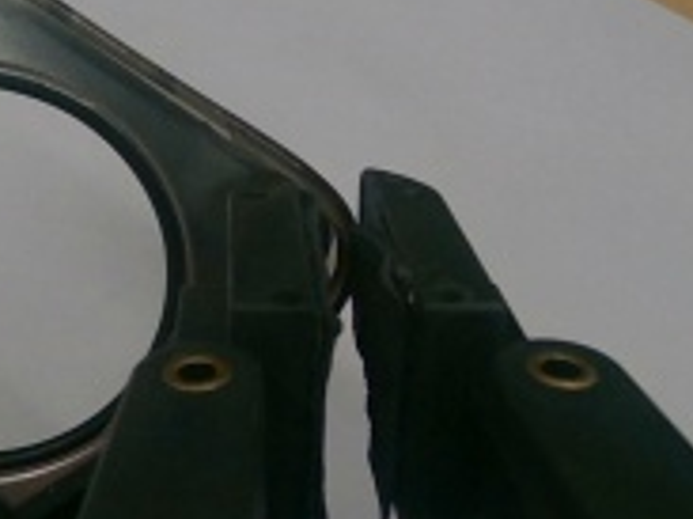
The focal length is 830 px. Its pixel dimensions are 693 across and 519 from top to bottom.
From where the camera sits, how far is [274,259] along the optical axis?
79 mm

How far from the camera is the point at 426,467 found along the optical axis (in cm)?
8.2

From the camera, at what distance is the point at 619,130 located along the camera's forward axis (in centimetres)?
31.0

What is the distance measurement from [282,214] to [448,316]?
0.021 metres

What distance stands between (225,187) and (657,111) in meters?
0.267

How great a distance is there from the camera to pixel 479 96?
0.305m

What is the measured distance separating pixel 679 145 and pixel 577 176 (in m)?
0.046

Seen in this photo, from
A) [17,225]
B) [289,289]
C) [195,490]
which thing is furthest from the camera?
[17,225]

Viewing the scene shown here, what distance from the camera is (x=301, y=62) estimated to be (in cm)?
29.8

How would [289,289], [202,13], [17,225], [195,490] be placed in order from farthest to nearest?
[202,13] → [17,225] → [289,289] → [195,490]

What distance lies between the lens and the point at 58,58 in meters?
0.085

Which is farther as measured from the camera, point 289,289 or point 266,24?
point 266,24

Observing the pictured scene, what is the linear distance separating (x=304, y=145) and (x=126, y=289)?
0.264ft

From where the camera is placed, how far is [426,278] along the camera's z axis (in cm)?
8.1

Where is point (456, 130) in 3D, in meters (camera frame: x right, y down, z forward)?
(0.038, -0.046, 0.295)

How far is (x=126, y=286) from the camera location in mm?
235

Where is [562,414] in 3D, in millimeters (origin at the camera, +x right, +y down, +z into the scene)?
(16, 12, 67)

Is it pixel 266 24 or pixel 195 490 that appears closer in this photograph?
pixel 195 490

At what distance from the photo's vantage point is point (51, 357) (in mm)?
218

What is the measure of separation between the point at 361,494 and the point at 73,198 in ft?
0.396

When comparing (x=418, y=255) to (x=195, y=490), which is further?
(x=418, y=255)

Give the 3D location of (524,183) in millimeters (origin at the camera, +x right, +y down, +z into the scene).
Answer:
(59, -26, 287)
